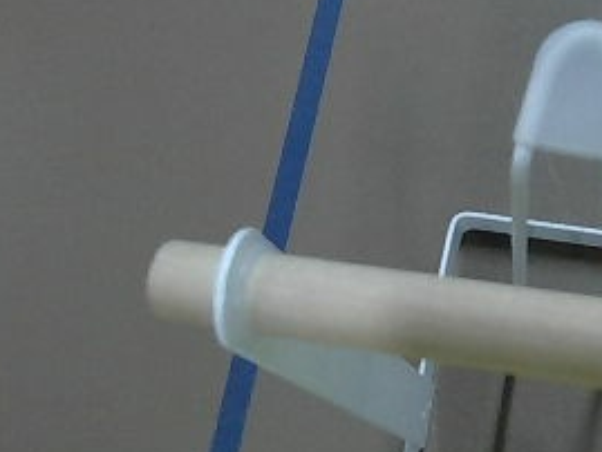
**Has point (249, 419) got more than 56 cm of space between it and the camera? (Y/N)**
N.

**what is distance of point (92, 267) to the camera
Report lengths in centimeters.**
Somewhere near 38 cm.

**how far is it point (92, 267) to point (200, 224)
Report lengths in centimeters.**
That's roughly 4 cm.

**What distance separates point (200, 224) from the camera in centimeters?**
Somewhere near 37 cm.

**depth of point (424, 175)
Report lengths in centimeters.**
35 cm from the camera.

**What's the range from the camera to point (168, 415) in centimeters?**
Maybe 35 cm.

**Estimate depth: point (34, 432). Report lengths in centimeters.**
Approximately 37 cm.

